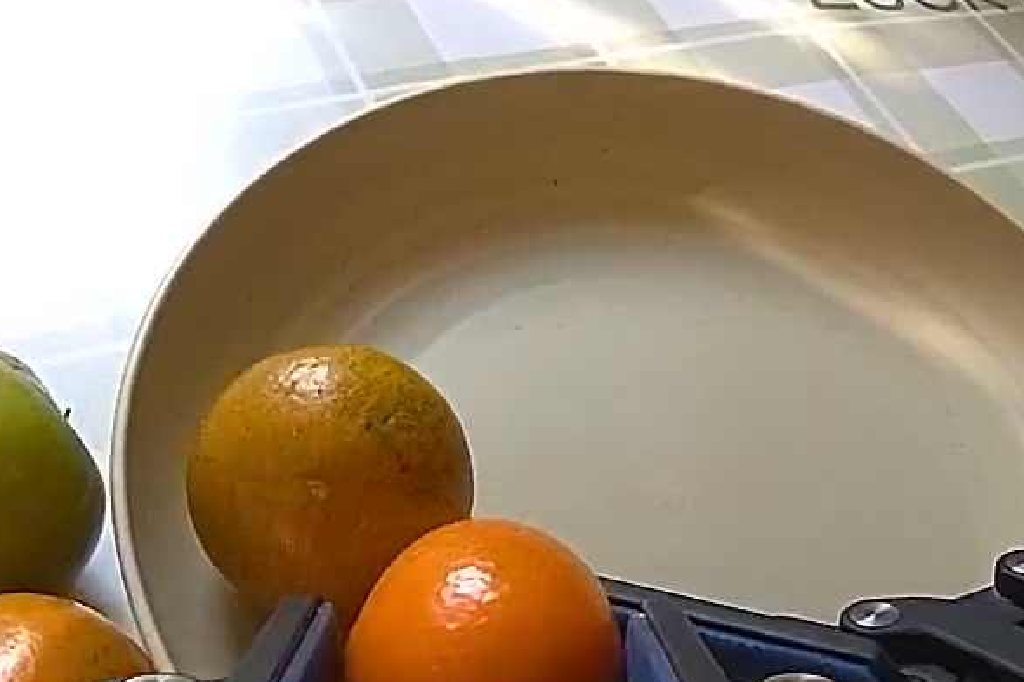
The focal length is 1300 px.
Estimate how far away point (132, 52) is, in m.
0.30
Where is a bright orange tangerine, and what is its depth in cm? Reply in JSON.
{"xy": [483, 658], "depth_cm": 14.0}
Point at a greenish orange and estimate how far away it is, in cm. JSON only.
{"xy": [325, 469], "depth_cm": 17.9}
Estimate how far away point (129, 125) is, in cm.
28.3
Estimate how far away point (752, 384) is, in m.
0.25
